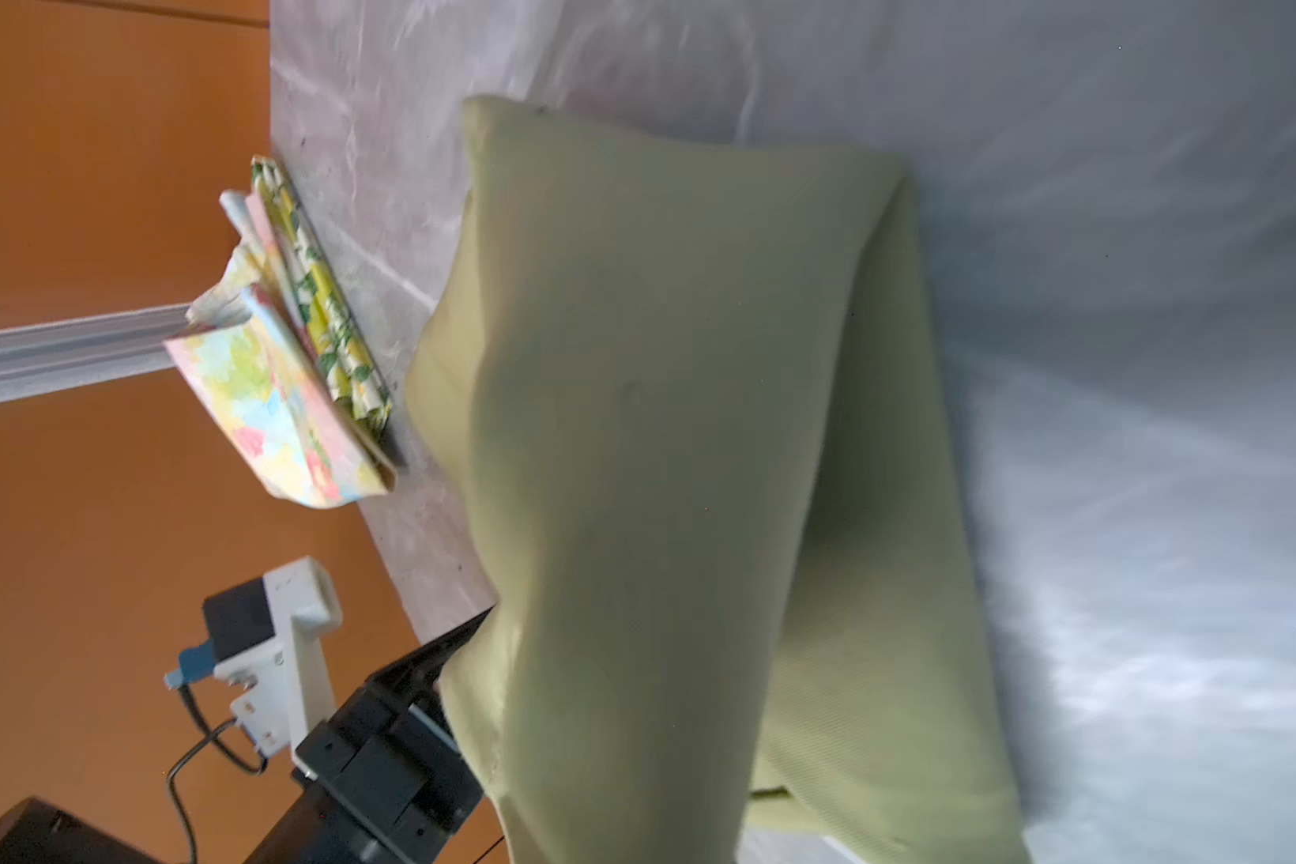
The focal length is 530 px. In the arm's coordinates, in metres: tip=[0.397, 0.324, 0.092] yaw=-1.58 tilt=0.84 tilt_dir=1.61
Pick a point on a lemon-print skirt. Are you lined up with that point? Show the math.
Lemon-print skirt: at (328, 329)
Where the gripper would land if lowered straight down: (853, 569)
Gap right in the picture ≈ -0.373 m
Gap up in the picture ≈ -0.013 m, after correcting for the viewing angle (in raw pixels, the point is above the landing spot)
Picture right, in the arm's axes = (cos(yaw), sin(yaw)) = (cos(-1.58), sin(-1.58)) = (-0.009, -1.000)
Picture up, in the arm's axes = (-sin(yaw), cos(yaw)) = (1.000, -0.009)
Move = gap right × picture right + gap up × picture up = -0.373 × (-0.009, -1.000) + (-0.013) × (1.000, -0.009) = (-0.010, 0.373) m
New position = tip + move = (0.397, 0.324) + (-0.010, 0.373) = (0.387, 0.697) m
Distance to move = √((-0.010)² + 0.373²) = 0.373 m
Lined up (within 0.02 m)? 0.373 ≥ 0.02, so no
